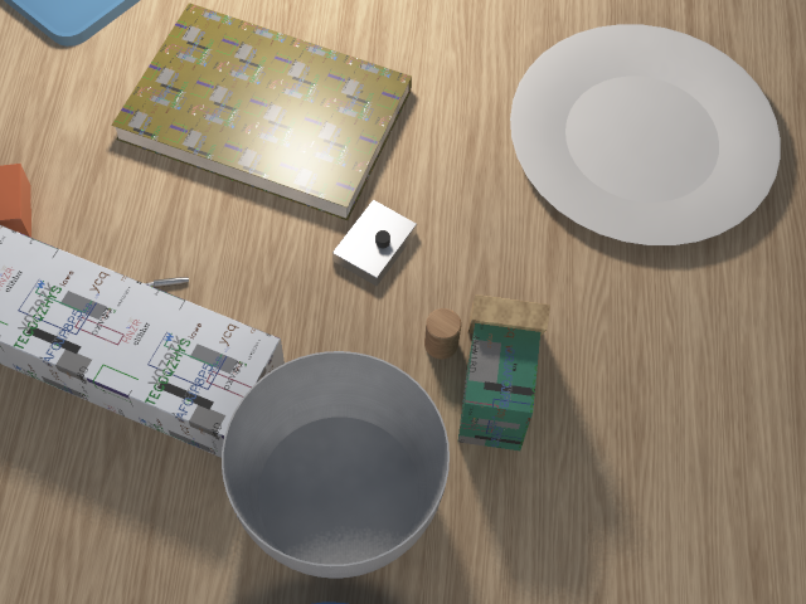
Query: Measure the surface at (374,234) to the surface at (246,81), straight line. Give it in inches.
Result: 7.8
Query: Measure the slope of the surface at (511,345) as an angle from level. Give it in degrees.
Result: 0
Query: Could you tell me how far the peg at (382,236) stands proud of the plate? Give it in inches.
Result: 0.4
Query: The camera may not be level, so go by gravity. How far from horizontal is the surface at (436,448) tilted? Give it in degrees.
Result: 81
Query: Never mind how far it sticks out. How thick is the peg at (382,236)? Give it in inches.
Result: 0.5
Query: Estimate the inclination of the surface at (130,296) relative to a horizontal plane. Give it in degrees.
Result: 0
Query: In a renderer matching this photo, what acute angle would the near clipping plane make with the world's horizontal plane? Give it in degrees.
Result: 28
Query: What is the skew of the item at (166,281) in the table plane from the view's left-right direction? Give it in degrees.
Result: 9
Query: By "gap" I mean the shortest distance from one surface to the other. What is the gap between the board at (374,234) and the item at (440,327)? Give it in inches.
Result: 2.5
